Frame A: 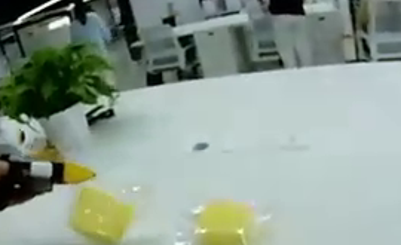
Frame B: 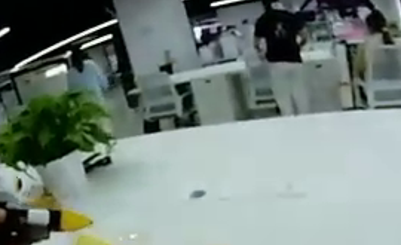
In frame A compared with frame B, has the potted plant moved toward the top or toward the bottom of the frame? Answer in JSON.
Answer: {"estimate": "toward the top"}
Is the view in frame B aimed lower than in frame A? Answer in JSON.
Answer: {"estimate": "no"}
